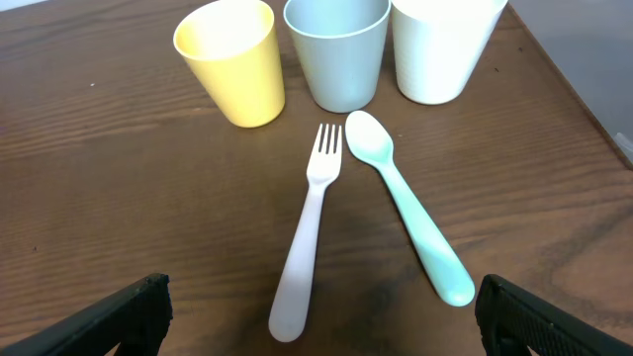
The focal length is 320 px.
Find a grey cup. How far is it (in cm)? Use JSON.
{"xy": [337, 26], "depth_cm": 27.4}
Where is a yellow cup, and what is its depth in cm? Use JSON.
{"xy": [225, 38], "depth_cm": 26.7}
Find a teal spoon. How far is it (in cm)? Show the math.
Location: (370, 142)
Opposite edges: (351, 112), (467, 303)
Apparent size = sqrt((467 - 351)**2 + (303 - 112)**2) = 223 px
Physical size ~ 16.5 cm
Distance from the camera = focal length * physical size / apparent size = 320 * 16.5 / 223 = 23.7 cm
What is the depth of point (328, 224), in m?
0.228
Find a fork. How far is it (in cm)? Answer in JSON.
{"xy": [289, 311], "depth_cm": 19.5}
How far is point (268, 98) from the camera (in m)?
0.264
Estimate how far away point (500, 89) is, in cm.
27.5
